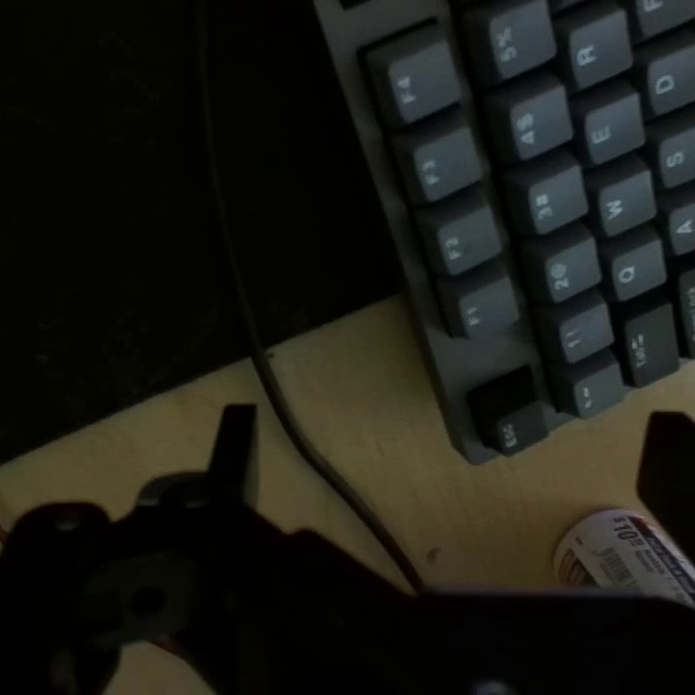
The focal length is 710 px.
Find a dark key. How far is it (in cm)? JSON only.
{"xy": [670, 61], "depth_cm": 16.4}
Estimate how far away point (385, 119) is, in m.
0.159
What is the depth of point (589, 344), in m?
0.183
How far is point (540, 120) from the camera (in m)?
0.158
